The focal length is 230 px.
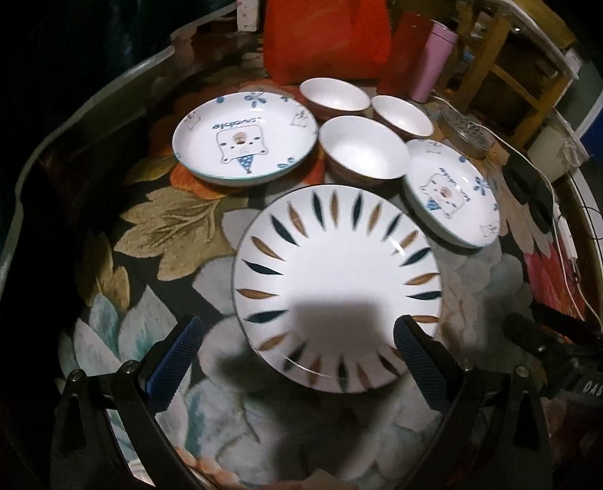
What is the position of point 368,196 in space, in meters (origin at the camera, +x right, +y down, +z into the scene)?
(0.073, -0.059, 0.239)

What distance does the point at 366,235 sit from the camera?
24.6 cm

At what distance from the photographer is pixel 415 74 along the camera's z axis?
14.45 inches

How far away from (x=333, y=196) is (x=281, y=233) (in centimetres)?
6.9

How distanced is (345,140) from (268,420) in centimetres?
33.0

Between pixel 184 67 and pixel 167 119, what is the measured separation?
0.620ft

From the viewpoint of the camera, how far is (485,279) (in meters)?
0.25

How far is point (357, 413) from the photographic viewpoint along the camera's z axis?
17.5 cm

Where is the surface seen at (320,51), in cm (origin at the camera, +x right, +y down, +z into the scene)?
(3.5, -36.2, 30.4)

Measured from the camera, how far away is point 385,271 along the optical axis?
234mm

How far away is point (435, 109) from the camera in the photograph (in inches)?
16.90

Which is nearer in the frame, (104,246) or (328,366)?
(328,366)

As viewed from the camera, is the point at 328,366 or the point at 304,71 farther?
the point at 304,71

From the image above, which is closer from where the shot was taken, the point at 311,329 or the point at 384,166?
the point at 311,329

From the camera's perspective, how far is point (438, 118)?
0.41m

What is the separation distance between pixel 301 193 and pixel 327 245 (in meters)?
0.06

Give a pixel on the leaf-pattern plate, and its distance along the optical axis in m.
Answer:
(337,287), 0.225 m

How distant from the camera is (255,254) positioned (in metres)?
0.21
